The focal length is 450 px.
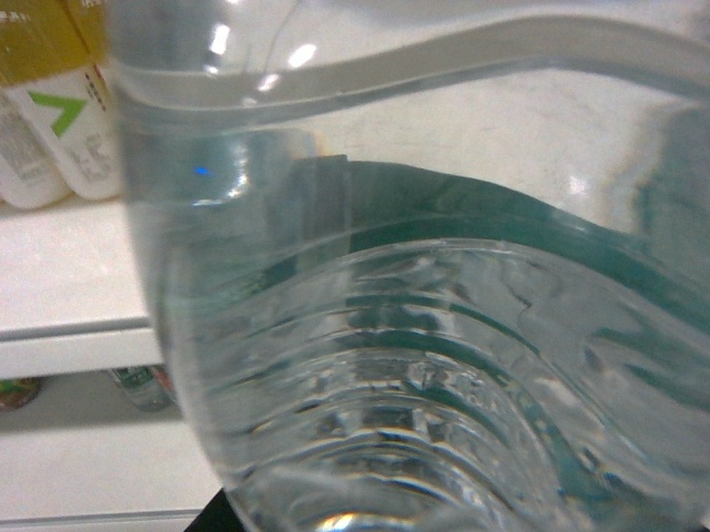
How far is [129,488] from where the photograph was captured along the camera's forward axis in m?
0.49

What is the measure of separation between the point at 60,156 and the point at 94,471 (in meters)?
0.37

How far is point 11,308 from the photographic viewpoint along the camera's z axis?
28.2 cm

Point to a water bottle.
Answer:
[422,367]

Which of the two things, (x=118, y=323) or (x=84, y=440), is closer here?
(x=118, y=323)

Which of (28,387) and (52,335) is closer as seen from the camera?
(52,335)

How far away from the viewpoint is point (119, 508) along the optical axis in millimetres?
479

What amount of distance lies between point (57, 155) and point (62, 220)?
0.05m

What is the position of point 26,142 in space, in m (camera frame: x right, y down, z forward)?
(-0.273, -0.109, 0.352)

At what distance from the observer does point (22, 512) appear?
493 mm

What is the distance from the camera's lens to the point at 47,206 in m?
0.38

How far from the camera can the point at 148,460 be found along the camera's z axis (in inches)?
20.25

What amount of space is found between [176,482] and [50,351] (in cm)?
28.3

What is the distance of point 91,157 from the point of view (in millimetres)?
349

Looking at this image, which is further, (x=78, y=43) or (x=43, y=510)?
(x=43, y=510)

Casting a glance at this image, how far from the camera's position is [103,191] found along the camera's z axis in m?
0.37

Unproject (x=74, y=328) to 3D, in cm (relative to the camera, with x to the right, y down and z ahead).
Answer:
(-17.6, 3.1, 26.6)

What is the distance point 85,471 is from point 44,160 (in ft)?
1.20
